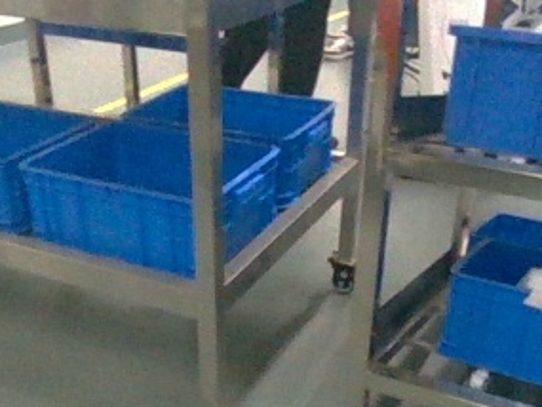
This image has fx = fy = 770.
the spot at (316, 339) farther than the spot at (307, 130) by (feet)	0.9
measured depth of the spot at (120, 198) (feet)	4.8
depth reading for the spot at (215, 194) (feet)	4.2
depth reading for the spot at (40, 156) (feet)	5.2
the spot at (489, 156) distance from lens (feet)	3.9
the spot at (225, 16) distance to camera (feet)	3.9
